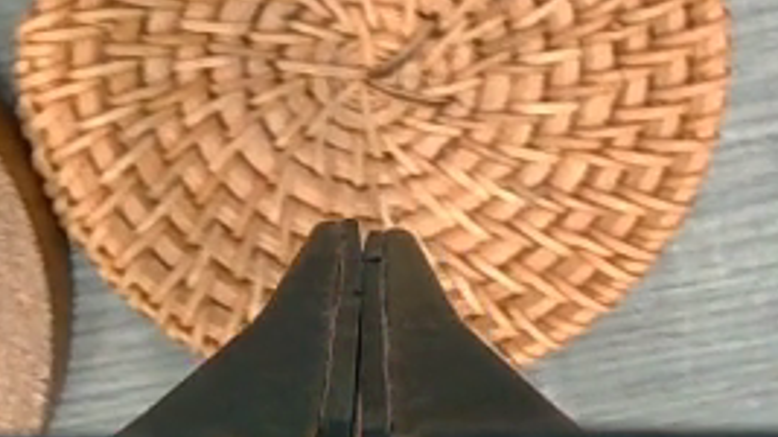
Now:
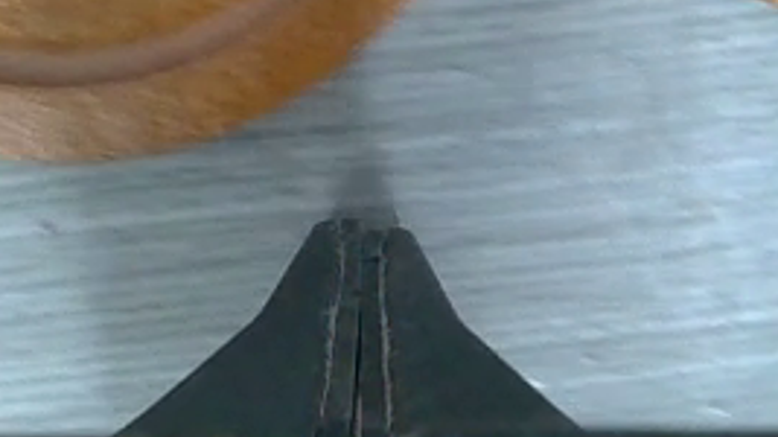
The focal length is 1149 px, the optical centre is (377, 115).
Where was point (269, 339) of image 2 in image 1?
on the gripper
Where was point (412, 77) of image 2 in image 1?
out of view
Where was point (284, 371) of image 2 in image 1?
on the gripper
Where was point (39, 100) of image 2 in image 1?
out of view
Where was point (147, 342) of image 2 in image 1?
out of view
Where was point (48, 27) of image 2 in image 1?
out of view
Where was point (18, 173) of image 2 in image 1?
out of view
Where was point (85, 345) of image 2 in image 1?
out of view
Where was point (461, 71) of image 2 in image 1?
out of view
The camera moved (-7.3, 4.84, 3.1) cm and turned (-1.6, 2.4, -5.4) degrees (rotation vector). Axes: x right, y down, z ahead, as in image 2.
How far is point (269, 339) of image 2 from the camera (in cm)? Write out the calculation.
In image 1: it moves with the camera, so can't triangulate
Estimated depth ≈ 10.3 cm
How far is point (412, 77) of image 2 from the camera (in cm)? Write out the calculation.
In image 1: out of view, so can't triangulate
Estimated depth ≈ 14.5 cm
